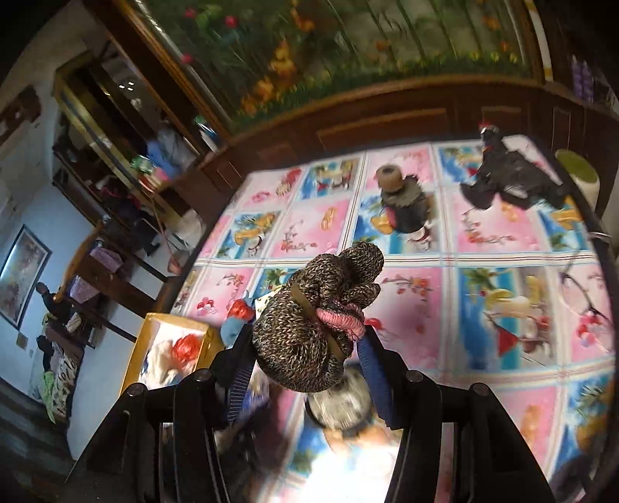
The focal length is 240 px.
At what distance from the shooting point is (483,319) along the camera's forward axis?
0.657ft

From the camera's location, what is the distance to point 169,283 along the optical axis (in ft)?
3.61

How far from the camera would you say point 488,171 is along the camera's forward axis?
0.26 meters

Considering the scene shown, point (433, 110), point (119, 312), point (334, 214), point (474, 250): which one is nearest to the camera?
point (474, 250)

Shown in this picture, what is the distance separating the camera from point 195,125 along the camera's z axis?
129.0 centimetres

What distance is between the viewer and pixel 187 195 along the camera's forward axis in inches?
62.82

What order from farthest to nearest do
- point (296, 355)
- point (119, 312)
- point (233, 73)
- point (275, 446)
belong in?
point (119, 312), point (233, 73), point (275, 446), point (296, 355)

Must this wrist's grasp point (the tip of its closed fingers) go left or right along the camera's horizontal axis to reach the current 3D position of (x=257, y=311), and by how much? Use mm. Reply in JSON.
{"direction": "left", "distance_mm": 68}

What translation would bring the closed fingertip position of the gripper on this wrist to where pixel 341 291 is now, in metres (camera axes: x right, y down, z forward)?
(0.020, -0.022, 0.012)

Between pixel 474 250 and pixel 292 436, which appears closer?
pixel 292 436

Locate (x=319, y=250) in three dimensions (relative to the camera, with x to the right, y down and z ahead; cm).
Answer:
(2.2, -2.7, 37.0)

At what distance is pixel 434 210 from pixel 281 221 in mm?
285

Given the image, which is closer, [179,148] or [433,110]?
[433,110]

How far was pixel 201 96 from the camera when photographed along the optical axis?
41.43 inches

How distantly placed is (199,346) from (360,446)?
28.0cm

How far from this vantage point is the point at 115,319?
2.46 meters

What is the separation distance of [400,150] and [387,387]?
49.3cm

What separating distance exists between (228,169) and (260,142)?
1.011 ft

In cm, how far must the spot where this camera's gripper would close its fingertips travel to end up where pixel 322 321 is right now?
1.1

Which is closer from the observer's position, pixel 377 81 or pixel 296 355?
pixel 296 355

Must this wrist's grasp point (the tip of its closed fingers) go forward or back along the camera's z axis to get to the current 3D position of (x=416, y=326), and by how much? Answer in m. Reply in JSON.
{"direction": "forward", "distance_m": 0.107}

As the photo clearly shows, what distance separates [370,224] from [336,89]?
3.272 ft

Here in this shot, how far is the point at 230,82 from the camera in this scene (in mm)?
1002

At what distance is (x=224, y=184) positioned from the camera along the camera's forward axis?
147.3cm

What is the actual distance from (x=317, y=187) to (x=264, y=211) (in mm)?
132

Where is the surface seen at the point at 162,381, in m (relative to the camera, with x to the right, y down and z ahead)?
(-0.228, 0.183, 0.297)

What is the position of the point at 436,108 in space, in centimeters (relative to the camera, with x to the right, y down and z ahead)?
(59.7, -72.4, 77.6)
